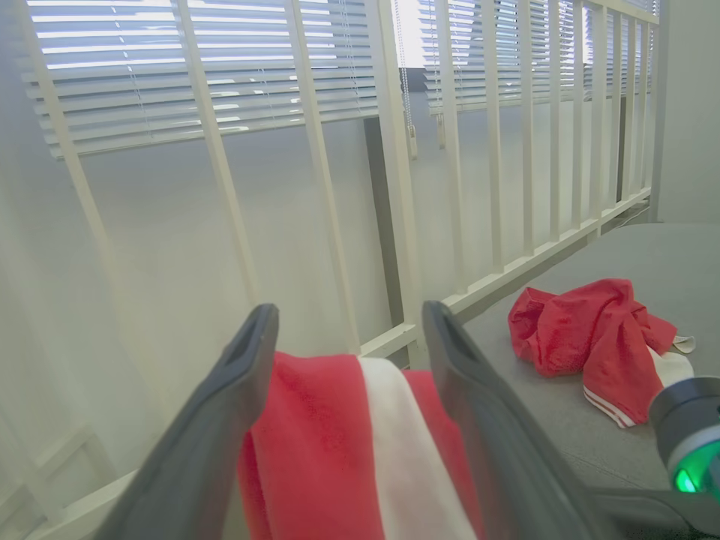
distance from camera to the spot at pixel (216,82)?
The spot at pixel (216,82) sits about 59.3 cm away.
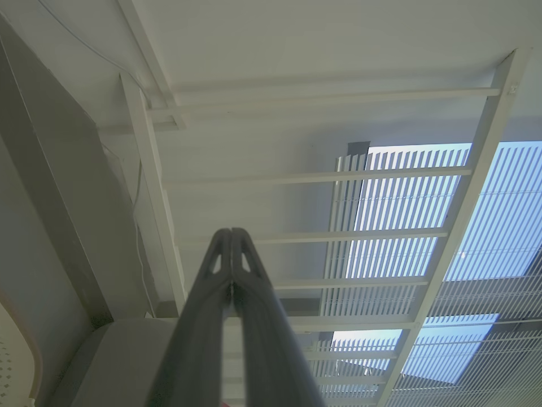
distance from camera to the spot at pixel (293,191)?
The spot at pixel (293,191) sits about 98.3 cm away.
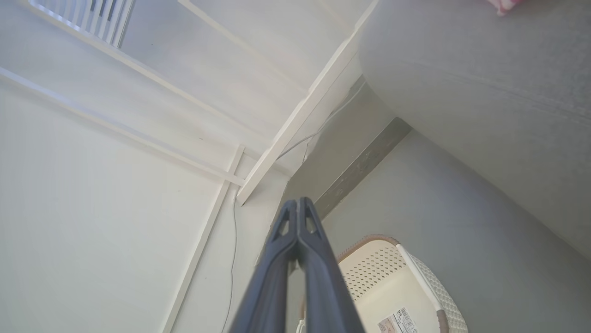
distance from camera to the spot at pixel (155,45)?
The spot at pixel (155,45) sits about 72.4 cm away.
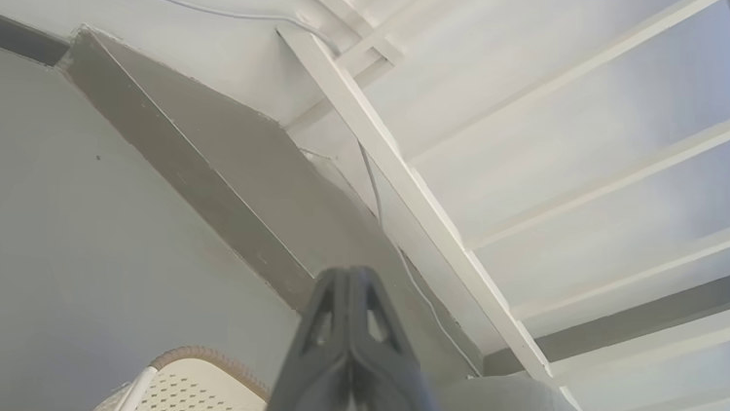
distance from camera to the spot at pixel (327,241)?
The spot at pixel (327,241) sits about 84.4 cm away.
